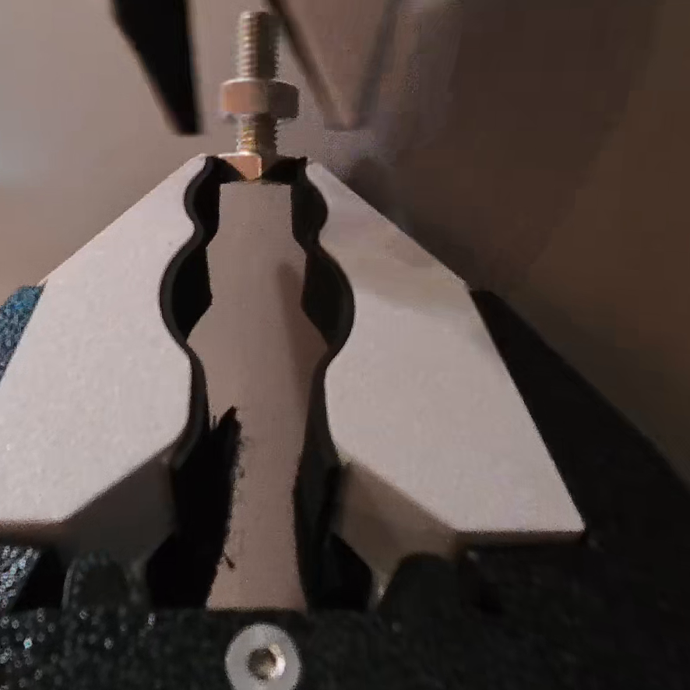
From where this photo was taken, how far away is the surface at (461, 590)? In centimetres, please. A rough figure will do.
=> 7 cm
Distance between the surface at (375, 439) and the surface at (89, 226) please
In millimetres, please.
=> 181 mm
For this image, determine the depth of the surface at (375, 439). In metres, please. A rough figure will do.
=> 0.08 m
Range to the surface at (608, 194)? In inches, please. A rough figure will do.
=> 4 in
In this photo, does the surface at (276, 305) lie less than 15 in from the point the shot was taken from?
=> yep
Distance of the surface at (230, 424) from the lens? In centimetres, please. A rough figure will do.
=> 17 cm
